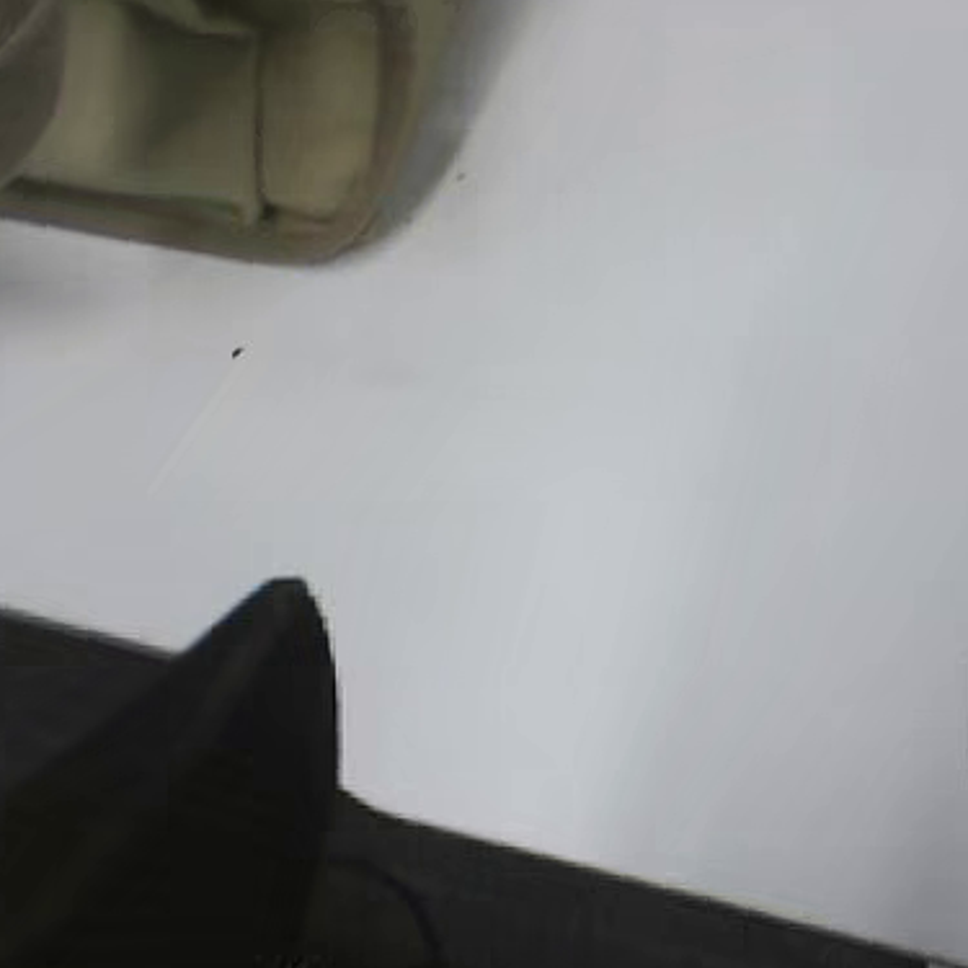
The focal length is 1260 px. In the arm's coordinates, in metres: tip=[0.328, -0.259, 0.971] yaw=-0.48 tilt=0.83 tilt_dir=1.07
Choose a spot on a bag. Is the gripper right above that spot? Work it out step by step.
Bag: at (153, 21)
Spot straight below the gripper: (625, 835)
Offset right in the picture ~ -0.111 m
Offset up in the picture ~ 0.176 m
Picture right, in the arm's axes = (cos(yaw), sin(yaw)) = (cos(-0.48), sin(-0.48)) = (0.887, -0.462)
Picture up, in the arm's axes = (-sin(yaw), cos(yaw)) = (0.462, 0.887)
Move = offset right * picture right + offset up * picture up = -0.111 * (0.887, -0.462) + 0.176 * (0.462, 0.887) = (-0.017, 0.207) m
New position = tip + move = (0.328, -0.259) + (-0.017, 0.207) = (0.311, -0.052) m
Length of the move = sqrt((-0.017)**2 + 0.207**2) = 0.208 m
Lined up (within 0.02 m)? 0.208 >= 0.02, so no
